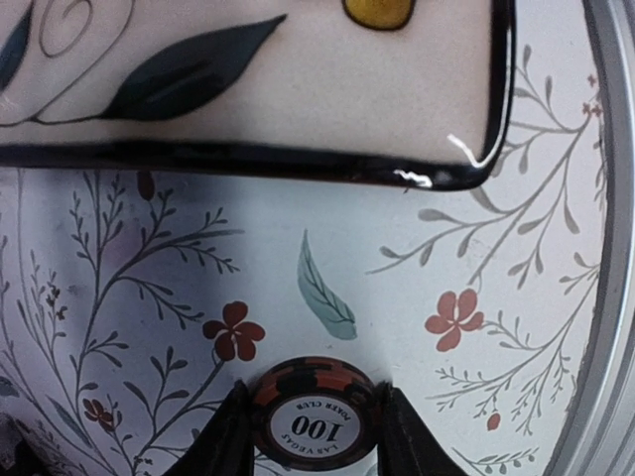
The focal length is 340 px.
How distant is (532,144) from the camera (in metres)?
0.080

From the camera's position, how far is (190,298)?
89mm

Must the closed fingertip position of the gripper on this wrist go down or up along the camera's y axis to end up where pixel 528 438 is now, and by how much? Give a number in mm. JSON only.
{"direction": "down", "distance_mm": 30}

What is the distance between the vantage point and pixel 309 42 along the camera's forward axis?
0.066 m

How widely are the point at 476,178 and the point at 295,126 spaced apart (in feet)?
0.127

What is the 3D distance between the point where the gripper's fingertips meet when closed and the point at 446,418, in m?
0.045

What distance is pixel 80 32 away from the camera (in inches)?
2.57

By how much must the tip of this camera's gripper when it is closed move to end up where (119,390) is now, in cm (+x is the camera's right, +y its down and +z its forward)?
(-6.9, 0.3, 0.3)

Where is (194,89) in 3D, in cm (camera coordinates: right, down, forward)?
(-2.5, -3.0, 6.4)

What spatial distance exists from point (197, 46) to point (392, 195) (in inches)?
2.33

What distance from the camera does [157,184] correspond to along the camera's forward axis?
8.4 cm

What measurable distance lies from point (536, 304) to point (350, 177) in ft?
0.245

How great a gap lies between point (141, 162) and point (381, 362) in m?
0.081

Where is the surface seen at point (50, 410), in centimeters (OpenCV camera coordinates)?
(-11.4, 7.6, 10.1)

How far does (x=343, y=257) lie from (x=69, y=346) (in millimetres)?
101

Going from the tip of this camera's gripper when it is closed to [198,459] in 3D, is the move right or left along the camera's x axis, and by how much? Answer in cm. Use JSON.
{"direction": "left", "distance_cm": 2.5}

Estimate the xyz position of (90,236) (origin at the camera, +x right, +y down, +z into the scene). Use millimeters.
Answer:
(-67, 1, 87)

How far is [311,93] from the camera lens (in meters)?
0.064

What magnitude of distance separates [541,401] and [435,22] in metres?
0.128

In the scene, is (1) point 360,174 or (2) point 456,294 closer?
(1) point 360,174

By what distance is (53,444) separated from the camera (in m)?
0.105

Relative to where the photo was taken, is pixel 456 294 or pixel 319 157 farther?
pixel 456 294

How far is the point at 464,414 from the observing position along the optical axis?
0.314 feet

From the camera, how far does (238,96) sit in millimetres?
64

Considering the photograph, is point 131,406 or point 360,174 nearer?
point 360,174
